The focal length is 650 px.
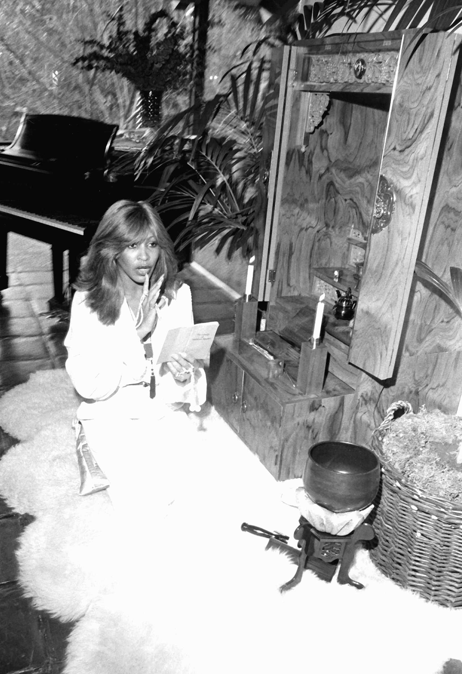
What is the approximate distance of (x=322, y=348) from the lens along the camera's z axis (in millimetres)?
2641

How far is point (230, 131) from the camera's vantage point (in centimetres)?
381

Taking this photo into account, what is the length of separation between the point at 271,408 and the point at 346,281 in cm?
74

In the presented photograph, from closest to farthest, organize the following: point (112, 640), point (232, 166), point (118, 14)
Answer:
point (112, 640) → point (232, 166) → point (118, 14)

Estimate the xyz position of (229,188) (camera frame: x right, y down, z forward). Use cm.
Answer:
(-1, -82, 362)

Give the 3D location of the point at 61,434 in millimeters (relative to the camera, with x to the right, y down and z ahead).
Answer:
(-805, 465, 3053)

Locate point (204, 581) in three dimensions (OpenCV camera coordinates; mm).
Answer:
(-91, 828, 2148)

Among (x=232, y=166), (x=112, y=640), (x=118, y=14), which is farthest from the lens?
(x=118, y=14)

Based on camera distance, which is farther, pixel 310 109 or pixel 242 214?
pixel 242 214

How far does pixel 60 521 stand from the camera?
2447mm

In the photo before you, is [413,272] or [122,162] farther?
[122,162]

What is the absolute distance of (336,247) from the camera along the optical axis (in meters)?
3.23

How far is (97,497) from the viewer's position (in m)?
2.59

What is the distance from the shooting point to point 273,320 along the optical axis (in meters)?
3.31

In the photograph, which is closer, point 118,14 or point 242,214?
point 242,214

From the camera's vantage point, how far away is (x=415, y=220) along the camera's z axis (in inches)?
85.6

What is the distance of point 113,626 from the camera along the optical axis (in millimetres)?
1968

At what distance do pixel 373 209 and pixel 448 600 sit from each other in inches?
53.9

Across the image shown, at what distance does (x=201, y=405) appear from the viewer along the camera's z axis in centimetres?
299

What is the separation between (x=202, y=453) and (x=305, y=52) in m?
1.82

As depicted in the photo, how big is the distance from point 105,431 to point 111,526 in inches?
14.7

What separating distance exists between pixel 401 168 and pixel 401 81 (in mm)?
278

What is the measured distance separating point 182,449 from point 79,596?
76 cm
